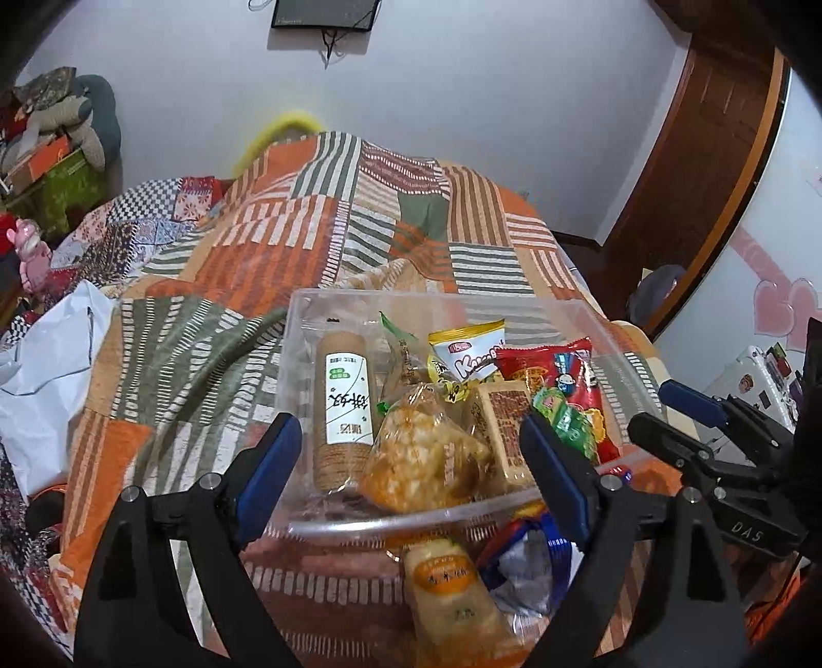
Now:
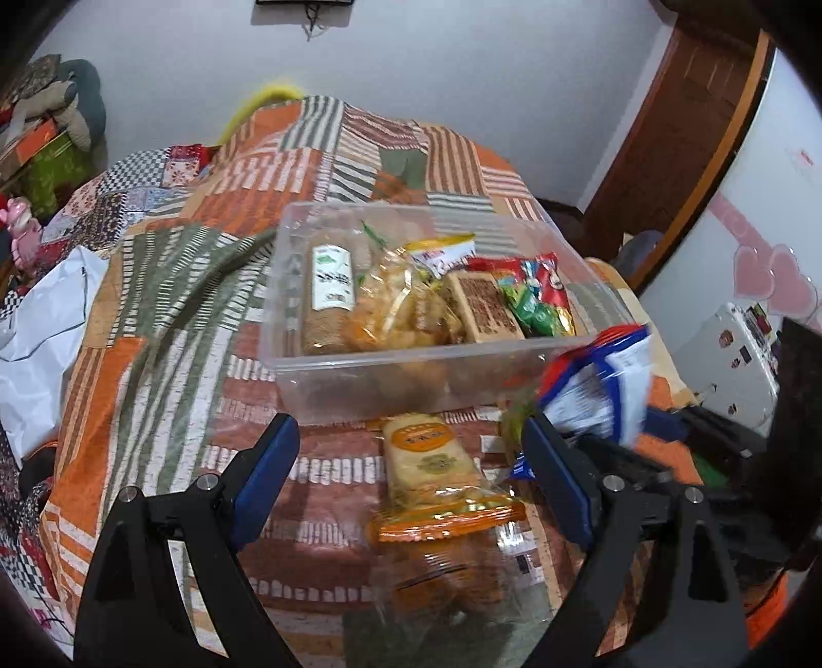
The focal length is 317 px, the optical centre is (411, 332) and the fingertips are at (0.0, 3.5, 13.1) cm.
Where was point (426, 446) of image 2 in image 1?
[450, 588]
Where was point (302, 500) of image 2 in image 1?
[320, 617]
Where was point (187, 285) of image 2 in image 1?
[189, 375]
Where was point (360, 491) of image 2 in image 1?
[378, 610]
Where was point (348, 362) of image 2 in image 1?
[367, 527]
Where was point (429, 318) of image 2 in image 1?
[456, 462]
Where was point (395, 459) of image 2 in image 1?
[419, 603]
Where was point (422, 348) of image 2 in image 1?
[448, 507]
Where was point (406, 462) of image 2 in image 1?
[430, 608]
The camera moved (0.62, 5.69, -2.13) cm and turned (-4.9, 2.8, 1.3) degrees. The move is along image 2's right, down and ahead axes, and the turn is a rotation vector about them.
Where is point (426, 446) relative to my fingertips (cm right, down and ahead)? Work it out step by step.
Match in image 1: (450, 588)
Lens distortion: too large to triangulate
Depth by eye ≈ 14.0 cm
Right of the camera ≈ 0.7 cm
Down from the camera ≈ 5.3 cm
From the fingertips = (right, down, depth) − fingertips = (0.7, 5.3, 14.0) − (0.0, 3.5, 13.1) = (0.7, 1.8, 0.9) cm
Between the fingers? no
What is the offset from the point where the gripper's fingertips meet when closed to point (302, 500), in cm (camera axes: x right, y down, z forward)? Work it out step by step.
Match in image 1: (320, 617)
Lens distortion: too large to triangulate
Depth by eye ≈ 14.8 cm
Right of the camera ≈ -6.0 cm
Down from the camera ≈ 9.2 cm
From the fingertips = (right, down, depth) − fingertips = (-6.0, 9.2, 14.8) − (0.0, 3.5, 13.1) = (-6.0, 5.7, 1.7) cm
Between the fingers? no
